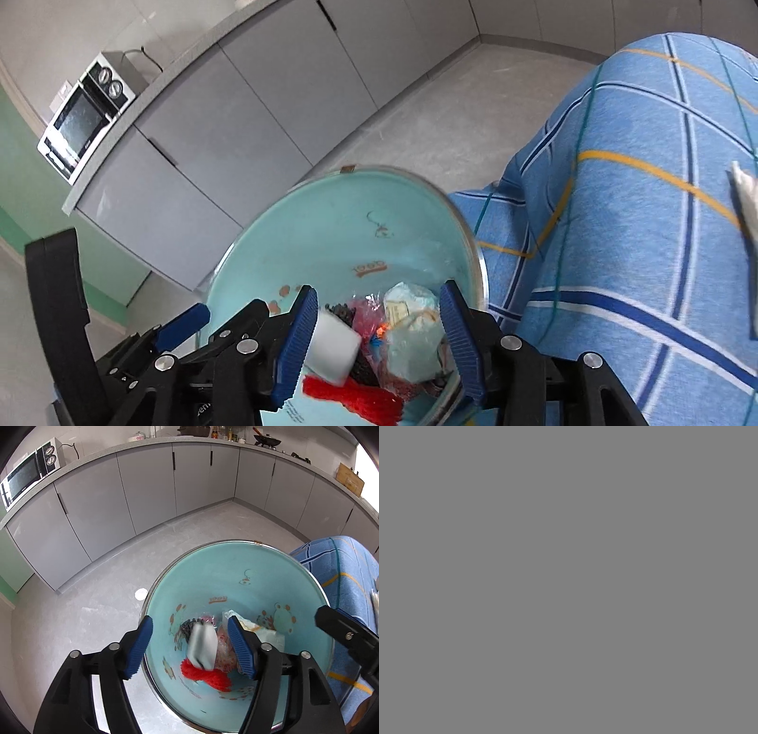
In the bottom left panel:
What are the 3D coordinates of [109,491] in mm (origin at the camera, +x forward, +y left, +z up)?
(651, 474, 539)

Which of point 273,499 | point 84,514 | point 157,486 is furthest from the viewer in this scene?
point 273,499

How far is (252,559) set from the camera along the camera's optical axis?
0.195 m

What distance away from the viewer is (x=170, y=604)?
18.0 cm

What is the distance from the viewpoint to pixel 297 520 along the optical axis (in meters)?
1.041

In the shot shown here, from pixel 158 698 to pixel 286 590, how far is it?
0.698 feet

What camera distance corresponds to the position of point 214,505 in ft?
4.535

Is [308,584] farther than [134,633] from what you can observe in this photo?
Yes

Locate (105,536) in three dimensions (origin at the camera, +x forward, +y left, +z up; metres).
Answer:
(0.842, 0.568, 0.309)

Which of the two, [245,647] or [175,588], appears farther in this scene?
[175,588]

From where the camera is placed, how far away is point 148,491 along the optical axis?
0.829 m

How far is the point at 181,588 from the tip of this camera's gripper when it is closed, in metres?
0.062

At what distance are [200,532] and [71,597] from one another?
115.2 centimetres

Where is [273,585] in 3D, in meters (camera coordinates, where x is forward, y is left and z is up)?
(0.204, -0.131, -0.005)

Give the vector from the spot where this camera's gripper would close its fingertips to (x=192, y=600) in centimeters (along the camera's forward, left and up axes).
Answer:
(10.1, -0.5, 0.5)

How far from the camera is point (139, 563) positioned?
977mm

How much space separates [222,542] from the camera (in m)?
0.174

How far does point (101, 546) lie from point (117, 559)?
0.171 m

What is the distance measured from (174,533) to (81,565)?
2.566 feet

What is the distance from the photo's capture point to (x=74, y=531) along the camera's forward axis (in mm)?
647

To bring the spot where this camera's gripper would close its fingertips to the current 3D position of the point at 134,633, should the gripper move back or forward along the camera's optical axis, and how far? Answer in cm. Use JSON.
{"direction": "back", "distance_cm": 4.5}

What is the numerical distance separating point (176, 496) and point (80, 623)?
1.148 m

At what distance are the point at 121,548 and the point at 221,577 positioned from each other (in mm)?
1010

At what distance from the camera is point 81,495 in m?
0.539

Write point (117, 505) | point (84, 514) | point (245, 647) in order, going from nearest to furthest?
1. point (245, 647)
2. point (84, 514)
3. point (117, 505)

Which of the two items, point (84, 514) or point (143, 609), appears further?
point (84, 514)

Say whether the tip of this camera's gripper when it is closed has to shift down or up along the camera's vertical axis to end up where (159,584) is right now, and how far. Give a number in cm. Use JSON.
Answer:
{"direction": "up", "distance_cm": 3.2}
